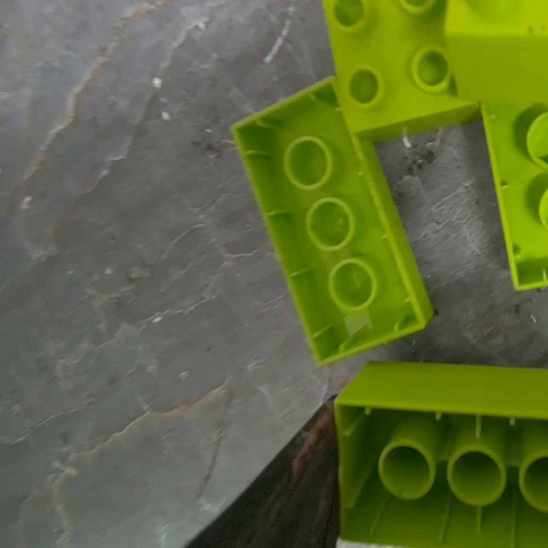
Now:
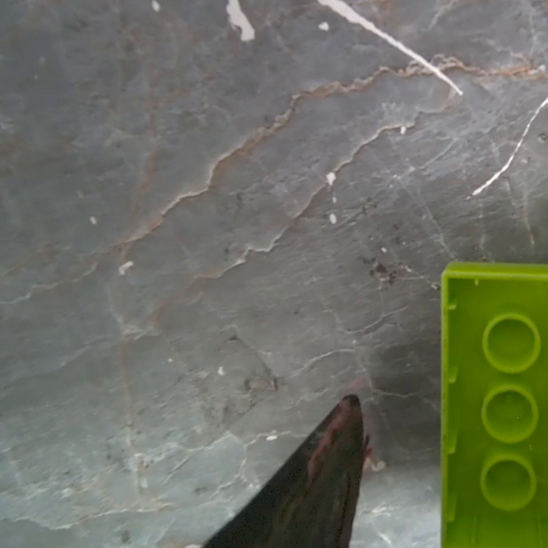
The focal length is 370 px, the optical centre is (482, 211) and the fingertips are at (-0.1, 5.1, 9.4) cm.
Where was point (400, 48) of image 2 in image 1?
out of view
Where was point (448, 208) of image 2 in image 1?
[249, 79]
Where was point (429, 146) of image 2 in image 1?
[224, 33]
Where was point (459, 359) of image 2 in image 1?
[275, 195]
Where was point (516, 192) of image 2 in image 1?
[298, 50]
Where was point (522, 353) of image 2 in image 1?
[321, 169]
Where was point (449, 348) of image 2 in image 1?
[259, 186]
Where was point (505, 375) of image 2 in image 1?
[315, 192]
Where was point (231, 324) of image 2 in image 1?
[109, 228]
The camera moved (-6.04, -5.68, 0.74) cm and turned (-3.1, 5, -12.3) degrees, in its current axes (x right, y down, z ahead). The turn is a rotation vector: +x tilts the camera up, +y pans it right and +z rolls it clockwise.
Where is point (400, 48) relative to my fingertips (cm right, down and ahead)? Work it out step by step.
Same point in image 1: out of view, so can't triangulate
Depth by eye ≈ 9.2 cm
Right of the camera ≈ -2.0 cm
Down from the camera ≈ -3.8 cm
From the fingertips = (right, down, depth) - fingertips = (-2.0, -3.8, 9.2) - (-0.1, 5.1, 9.4) = (-1.9, -8.9, -0.2) cm
Between the fingers? no
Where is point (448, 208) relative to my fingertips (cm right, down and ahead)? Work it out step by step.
Same point in image 1: (249, 79)
Lens distortion: small
Corrected for the turn = (249, 79) rotated by (3.1, -5, 12.3) degrees = (234, -7)
Parallax in y = -7 - 208 = -215 px
Pixels from centre = -7 - 211 = -218 px
Depth = (focal length · move down - pixels from centre · move ahead) / parallax = (370 · (-5.68) - (-218) · 0.74) / (-215) = (-2101.6 - (-161.32)) / (-215) = -1940.28 / (-215) = 9.0 cm
Right of the camera = (x - centre x) · depth / focal length = (448 - 482) · 9.0 / 370 = -0.8 cm
Down from the camera = (y - centre y) · depth / focal length = (208 - 211) · 9.0 / 370 = -0.1 cm
From the fingertips = (right, down, depth) - fingertips = (-0.8, -0.1, 9.0) - (-0.1, 5.1, 9.4) = (-0.7, -5.2, -0.4) cm
Between the fingers? no
